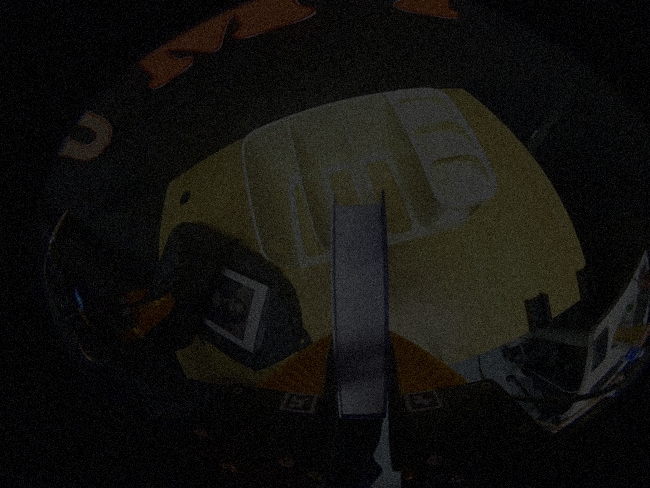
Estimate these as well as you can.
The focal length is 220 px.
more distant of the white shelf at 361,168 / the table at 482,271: the white shelf
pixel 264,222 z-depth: 13.1 inches
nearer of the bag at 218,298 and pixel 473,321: pixel 473,321
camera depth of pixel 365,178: 16.4 inches
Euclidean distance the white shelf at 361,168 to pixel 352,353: 15.8 inches
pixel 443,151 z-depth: 9.0 inches
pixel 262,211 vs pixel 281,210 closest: pixel 262,211
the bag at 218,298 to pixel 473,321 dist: 19.9 inches
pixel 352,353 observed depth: 4.6 inches
